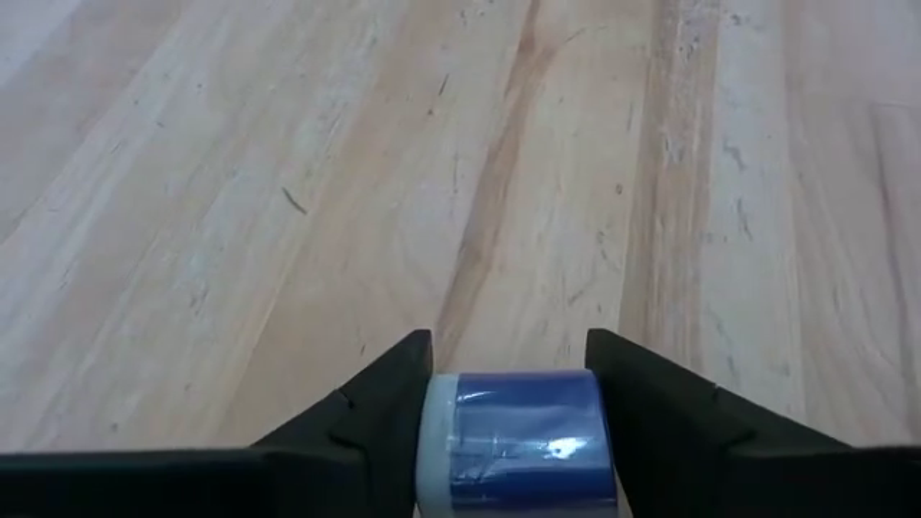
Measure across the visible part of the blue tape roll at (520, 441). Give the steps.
Physical size ≈ 3.3 cm
Opposite edges: (419, 443), (609, 443)
Size in pixels = 609 - 419 = 190 px
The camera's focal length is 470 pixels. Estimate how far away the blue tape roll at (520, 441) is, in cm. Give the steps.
Depth = focal length * physical size / size in pixels = 470 * 3.3 / 190 = 8.2 cm
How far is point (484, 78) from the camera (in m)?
0.165
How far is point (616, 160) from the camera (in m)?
0.147
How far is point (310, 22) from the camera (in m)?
0.182
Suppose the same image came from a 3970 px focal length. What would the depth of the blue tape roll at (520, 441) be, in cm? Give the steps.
Depth = focal length * physical size / size in pixels = 3970 * 3.3 / 190 = 69.0 cm
